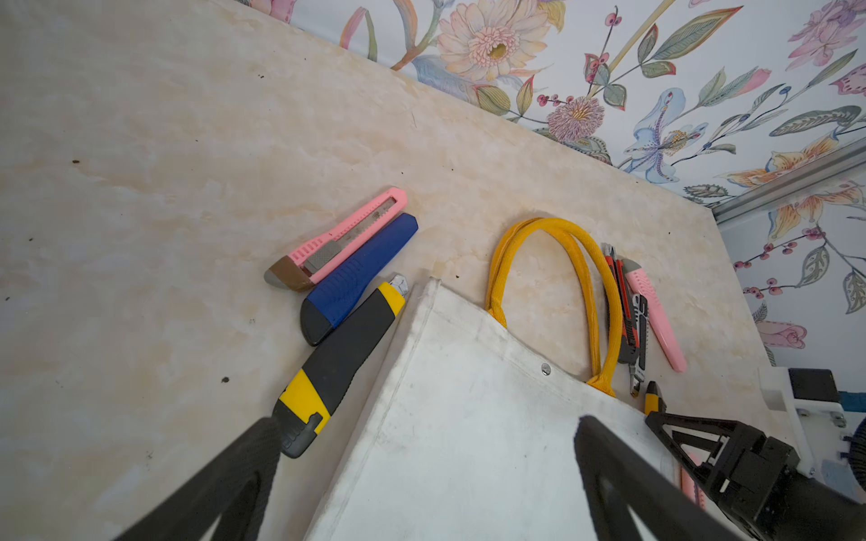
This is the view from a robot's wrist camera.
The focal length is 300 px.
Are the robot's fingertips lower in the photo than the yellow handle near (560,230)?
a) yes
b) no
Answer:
a
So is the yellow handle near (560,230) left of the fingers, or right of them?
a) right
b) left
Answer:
a
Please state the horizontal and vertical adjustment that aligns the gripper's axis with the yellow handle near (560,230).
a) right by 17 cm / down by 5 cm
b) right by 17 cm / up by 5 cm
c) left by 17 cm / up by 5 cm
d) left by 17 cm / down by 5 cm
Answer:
a
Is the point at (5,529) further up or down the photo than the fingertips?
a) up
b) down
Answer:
b
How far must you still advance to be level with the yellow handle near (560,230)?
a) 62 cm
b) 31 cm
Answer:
b
